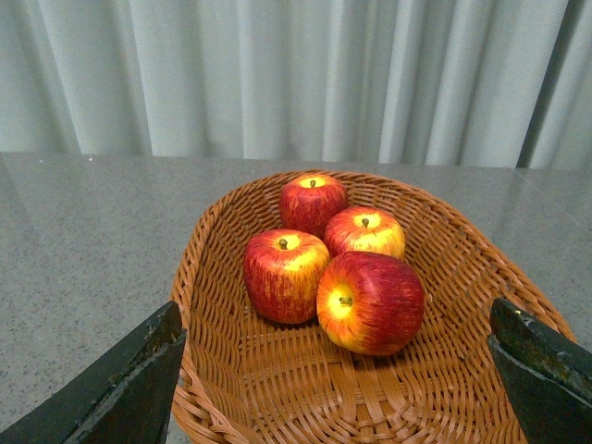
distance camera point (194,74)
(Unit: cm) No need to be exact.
I'd say 62 cm.
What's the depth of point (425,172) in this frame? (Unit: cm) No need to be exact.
61 cm.
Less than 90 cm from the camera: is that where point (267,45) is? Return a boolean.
True
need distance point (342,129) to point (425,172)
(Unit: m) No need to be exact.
Roughly 0.16 m in a straight line.
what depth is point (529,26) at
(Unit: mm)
Maybe 543 mm.
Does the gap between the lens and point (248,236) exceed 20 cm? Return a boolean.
True
